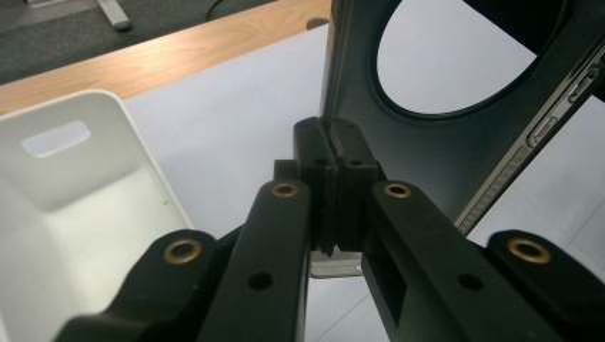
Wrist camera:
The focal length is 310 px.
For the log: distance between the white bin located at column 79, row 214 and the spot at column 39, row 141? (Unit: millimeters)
87 millimeters

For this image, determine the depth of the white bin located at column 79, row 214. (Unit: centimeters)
25.7 centimeters

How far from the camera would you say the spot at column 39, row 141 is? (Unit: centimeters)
28.2 centimeters

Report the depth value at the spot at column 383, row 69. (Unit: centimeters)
40.7 centimeters

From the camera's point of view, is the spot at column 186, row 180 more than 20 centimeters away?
yes

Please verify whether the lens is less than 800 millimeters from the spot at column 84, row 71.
yes

